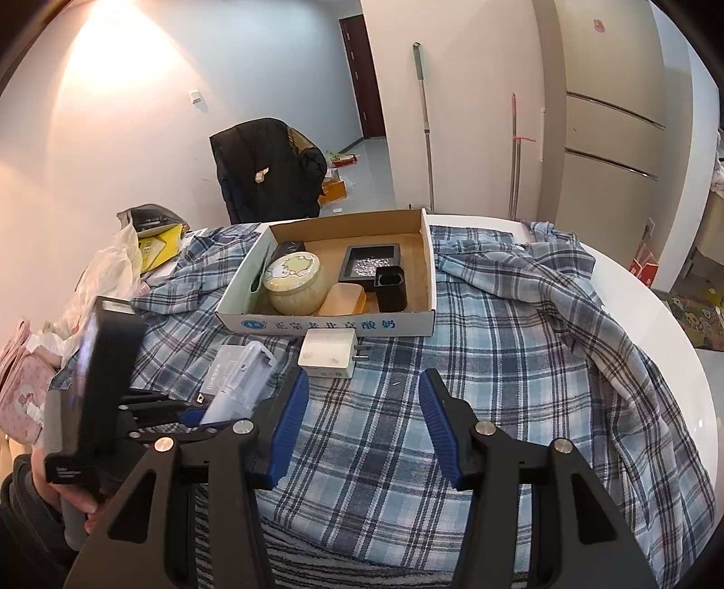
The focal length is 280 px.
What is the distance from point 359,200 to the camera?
7.268ft

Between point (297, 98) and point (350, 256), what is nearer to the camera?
point (350, 256)

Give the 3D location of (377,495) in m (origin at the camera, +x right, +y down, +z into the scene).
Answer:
(0.012, 0.143, 0.171)

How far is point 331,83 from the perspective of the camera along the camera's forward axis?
2.840 m

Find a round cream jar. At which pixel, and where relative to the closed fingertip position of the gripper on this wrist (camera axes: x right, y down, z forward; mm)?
(294, 282), offset (-70, -57, 157)

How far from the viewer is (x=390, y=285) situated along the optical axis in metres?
0.267

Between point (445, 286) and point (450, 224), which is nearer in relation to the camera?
point (445, 286)

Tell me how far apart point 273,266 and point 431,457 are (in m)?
0.257

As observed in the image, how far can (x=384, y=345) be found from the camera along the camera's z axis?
270 millimetres

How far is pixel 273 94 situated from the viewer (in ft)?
6.656

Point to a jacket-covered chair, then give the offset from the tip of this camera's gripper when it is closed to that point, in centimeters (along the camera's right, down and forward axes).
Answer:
[267, 167], offset (-50.7, -77.0, 119.9)

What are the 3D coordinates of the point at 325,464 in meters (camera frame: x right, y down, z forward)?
(-0.028, 0.129, 0.194)

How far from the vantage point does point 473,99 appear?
1.104m

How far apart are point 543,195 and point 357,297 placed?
149.2cm

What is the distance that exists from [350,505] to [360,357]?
136 mm

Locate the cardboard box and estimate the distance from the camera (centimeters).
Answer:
[326, 324], 26.7 centimeters

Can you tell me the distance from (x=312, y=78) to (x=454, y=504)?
3677 mm

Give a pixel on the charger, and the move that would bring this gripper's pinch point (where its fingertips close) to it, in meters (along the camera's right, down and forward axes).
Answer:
[327, 357], offset (-0.031, 0.013, 0.116)

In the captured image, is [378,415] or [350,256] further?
[350,256]

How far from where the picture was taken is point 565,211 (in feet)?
3.085

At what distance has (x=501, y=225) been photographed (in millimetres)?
389
